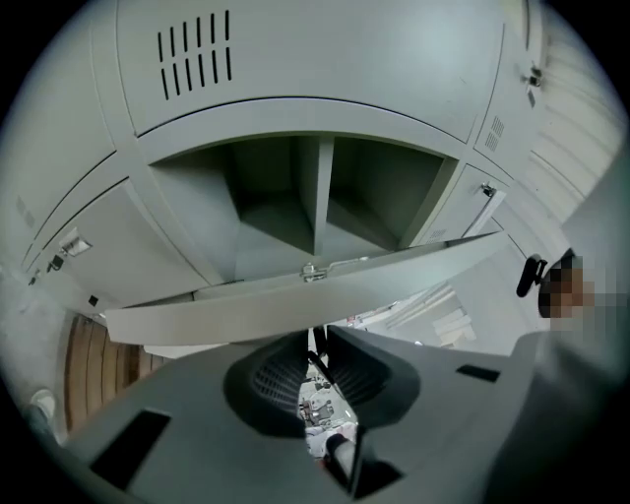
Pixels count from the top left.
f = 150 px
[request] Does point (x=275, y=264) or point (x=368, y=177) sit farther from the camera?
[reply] It's point (x=368, y=177).
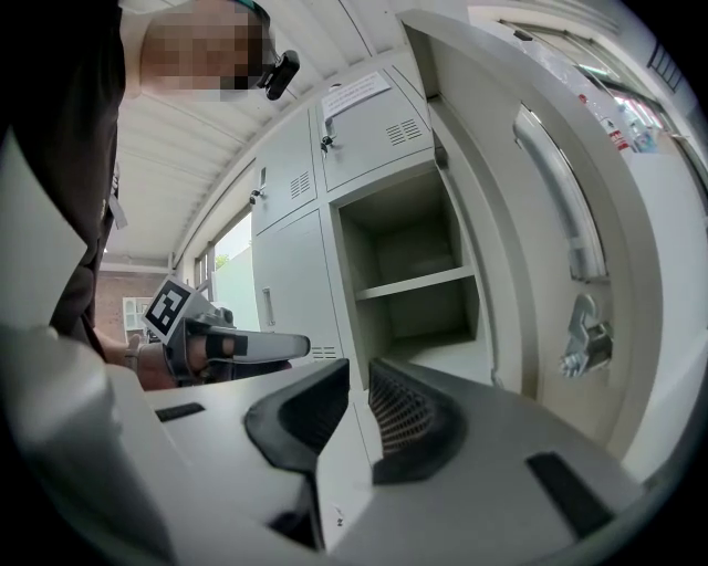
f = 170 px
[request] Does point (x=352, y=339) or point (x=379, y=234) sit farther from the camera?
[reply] It's point (x=379, y=234).
